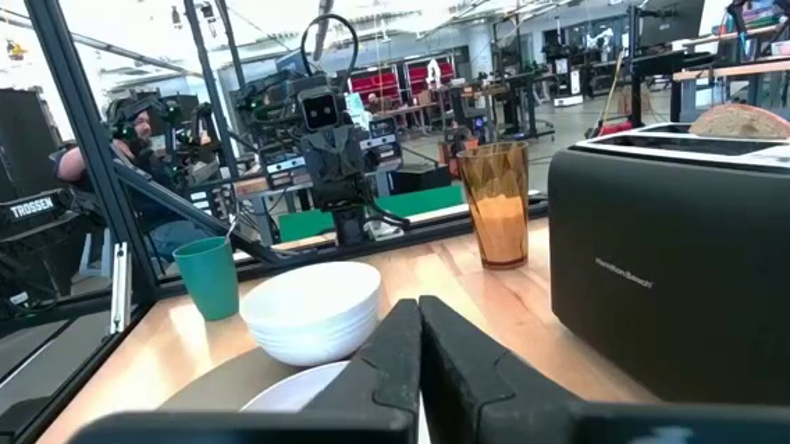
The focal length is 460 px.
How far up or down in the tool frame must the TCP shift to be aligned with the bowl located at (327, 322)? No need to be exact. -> Move 0.15 metres down.
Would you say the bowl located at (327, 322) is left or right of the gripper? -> For the bowl located at (327, 322), it's left.
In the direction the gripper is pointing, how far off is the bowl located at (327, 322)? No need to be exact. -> Roughly 0.27 metres.
